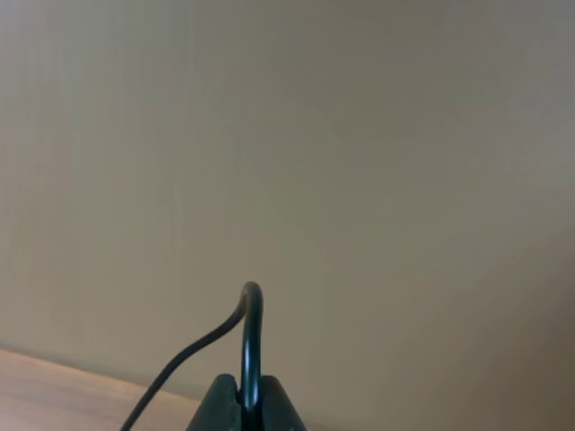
(1) Say the depth of pixel (x=175, y=114). Measure in metres.
Solution: 0.676 m, roughly.
(2) Pixel (x=364, y=80) — depth, in metres?
Solution: About 0.619 m from the camera.
(3) Estimate depth: pixel (x=208, y=96). Measure in metres.
Solution: Somewhere near 0.659 m.
(4) is pixel (x=148, y=358) more distant from the lens than pixel (x=446, y=265)
(Y/N)
Solution: Y
